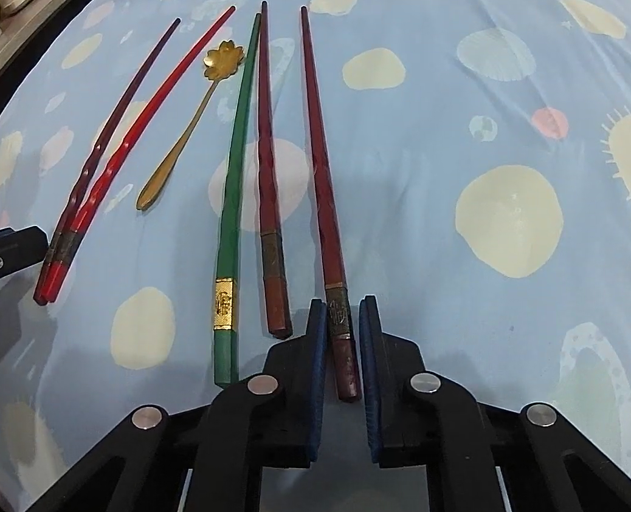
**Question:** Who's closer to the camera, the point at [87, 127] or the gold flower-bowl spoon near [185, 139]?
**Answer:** gold flower-bowl spoon near [185, 139]

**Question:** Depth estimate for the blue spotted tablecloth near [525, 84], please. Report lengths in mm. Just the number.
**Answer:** 154

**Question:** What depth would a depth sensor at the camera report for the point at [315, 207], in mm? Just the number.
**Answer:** 149

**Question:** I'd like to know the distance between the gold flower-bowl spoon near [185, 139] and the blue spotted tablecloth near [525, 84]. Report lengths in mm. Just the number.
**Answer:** 178

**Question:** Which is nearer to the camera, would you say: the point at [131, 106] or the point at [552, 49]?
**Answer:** point at [552, 49]

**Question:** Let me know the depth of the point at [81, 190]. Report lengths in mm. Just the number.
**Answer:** 184

